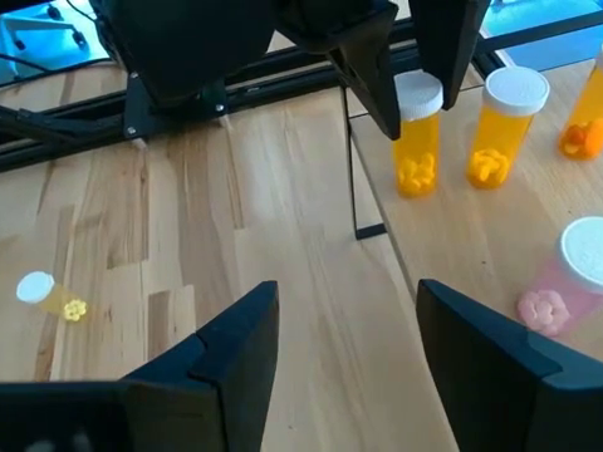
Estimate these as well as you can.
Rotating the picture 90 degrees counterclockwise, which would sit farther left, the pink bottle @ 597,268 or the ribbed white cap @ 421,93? the ribbed white cap
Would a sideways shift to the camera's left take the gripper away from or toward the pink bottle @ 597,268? away from
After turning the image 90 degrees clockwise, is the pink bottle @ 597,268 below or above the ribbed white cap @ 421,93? below
